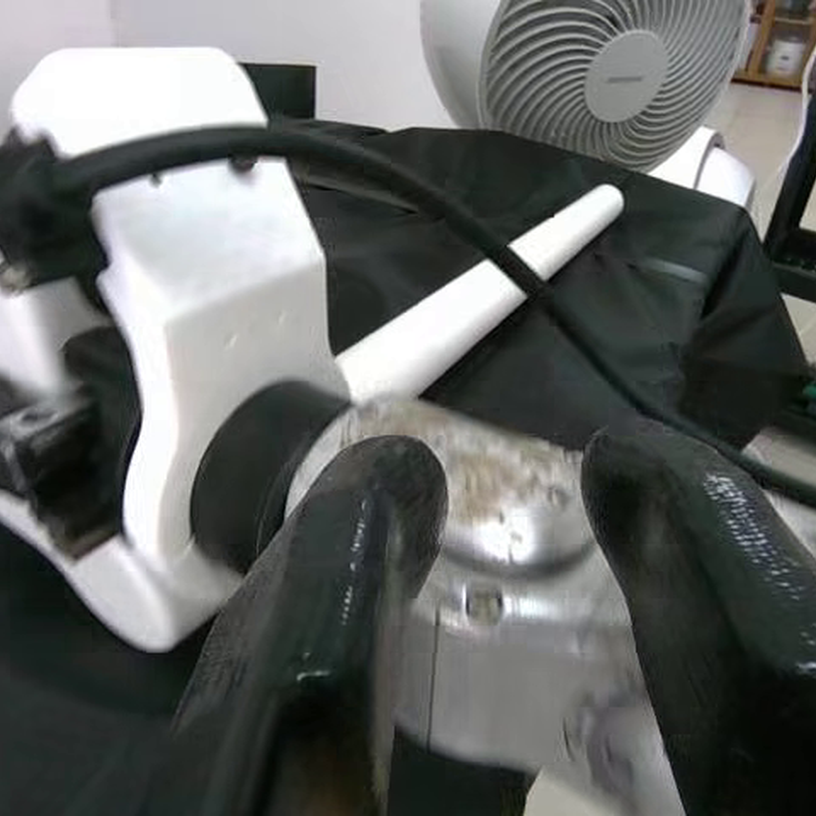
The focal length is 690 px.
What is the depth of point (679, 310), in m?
0.406
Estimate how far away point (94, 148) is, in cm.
12.1
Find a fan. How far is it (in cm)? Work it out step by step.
Position in the image: (612, 80)
Endpoints: (436, 85), (725, 85)
Size in the image = 725 − 436 = 289 px
Actual size ≈ 26.7 cm
Depth = focal length × actual size / size in the image = 690 × 26.7 / 289 = 63.7 cm
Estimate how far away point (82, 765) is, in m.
0.175
